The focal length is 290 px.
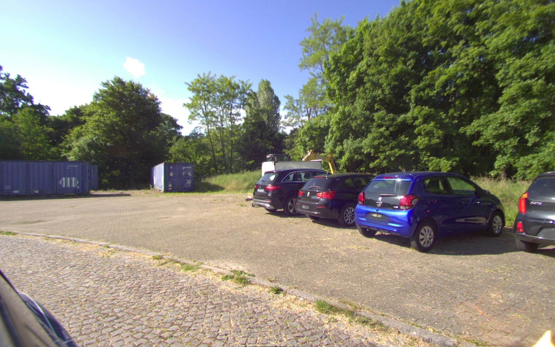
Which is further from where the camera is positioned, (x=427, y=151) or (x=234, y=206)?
(x=427, y=151)

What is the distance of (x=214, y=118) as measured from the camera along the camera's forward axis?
141 feet

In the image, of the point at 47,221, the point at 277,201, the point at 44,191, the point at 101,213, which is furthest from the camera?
the point at 44,191

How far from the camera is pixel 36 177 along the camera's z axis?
2078 cm

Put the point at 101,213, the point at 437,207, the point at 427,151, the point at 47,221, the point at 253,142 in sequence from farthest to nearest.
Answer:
the point at 253,142, the point at 427,151, the point at 101,213, the point at 47,221, the point at 437,207

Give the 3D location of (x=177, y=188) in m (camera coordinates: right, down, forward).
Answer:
(-8.31, 1.36, 25.15)

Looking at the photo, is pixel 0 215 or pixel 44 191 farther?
pixel 44 191

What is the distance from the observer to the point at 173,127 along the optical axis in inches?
2507

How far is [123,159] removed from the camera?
116ft

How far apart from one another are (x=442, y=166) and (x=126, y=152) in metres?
36.0

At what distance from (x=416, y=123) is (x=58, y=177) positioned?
28.1 metres

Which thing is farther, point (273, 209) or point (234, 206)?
point (234, 206)

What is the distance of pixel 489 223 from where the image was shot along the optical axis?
19.6 ft

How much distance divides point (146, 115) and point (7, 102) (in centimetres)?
4910

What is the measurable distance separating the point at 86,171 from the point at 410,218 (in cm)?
2392

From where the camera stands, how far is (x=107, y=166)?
116ft

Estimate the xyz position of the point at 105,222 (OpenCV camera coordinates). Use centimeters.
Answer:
(-590, 171, 1016)

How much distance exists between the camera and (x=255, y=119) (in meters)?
44.0

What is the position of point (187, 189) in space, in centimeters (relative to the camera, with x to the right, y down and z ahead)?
(-759, 145, 2556)

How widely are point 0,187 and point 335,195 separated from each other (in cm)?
2383

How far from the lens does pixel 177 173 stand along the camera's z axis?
25.2m

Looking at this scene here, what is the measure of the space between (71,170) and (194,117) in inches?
803

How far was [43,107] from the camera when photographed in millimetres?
62412
